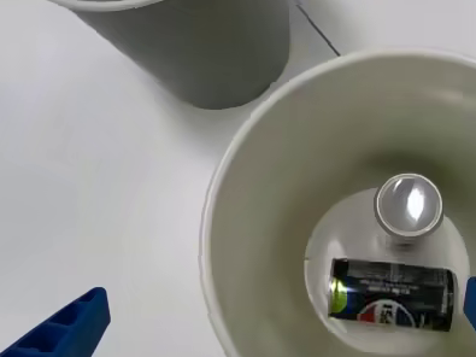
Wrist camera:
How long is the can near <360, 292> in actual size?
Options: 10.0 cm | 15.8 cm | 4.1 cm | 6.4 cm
10.0 cm
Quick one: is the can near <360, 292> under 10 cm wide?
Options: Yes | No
Yes
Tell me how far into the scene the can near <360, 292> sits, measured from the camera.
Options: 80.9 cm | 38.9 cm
38.9 cm
